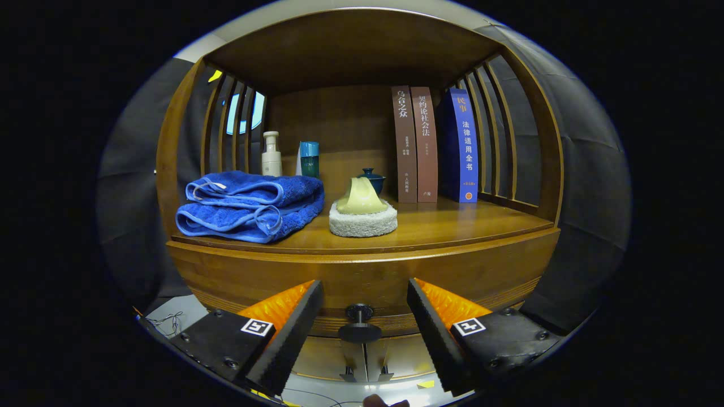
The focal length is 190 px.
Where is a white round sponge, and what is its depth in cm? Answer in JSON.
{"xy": [365, 225], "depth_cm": 17.6}
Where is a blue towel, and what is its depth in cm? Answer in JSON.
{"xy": [250, 207], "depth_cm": 15.9}
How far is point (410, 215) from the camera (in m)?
0.253
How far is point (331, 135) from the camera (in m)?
0.441
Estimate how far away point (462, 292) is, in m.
0.139
